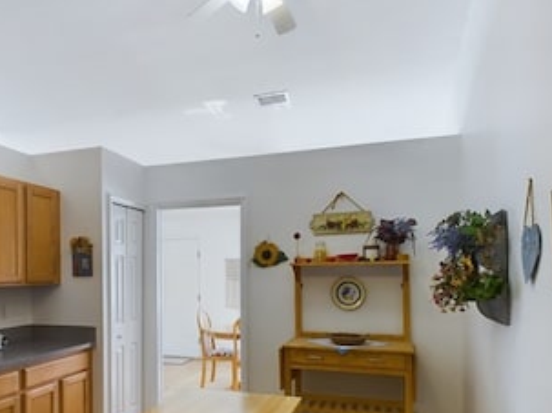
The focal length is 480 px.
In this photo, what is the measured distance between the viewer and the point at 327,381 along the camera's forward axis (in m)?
3.70

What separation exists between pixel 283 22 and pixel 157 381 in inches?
121

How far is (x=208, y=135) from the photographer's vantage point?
4.73m

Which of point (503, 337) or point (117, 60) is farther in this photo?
point (117, 60)

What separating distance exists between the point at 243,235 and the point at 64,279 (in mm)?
1511

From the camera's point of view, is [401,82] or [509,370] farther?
[401,82]

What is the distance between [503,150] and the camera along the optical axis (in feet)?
8.07

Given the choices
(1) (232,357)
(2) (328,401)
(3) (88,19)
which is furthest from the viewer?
(1) (232,357)

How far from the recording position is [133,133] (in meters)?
4.67

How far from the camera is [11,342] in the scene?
313cm

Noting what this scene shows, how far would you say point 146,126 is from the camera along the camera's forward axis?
4.52 metres

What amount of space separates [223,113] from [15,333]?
2.56m

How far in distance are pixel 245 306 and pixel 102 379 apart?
1290 millimetres

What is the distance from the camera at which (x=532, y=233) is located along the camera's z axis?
1960 mm

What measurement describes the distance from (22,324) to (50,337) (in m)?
0.26

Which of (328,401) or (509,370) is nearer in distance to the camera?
(509,370)

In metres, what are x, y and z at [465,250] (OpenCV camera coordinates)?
(0.90, 0.24, 2.54)

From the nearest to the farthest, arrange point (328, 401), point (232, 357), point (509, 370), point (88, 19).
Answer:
1. point (509, 370)
2. point (88, 19)
3. point (328, 401)
4. point (232, 357)

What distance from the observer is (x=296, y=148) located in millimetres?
4987

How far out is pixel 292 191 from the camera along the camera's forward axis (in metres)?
4.01

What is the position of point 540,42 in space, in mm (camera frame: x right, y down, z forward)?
(894, -556, 1930)

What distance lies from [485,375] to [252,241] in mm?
1918

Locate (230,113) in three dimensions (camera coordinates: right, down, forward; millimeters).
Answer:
(-451, -812, 4368)
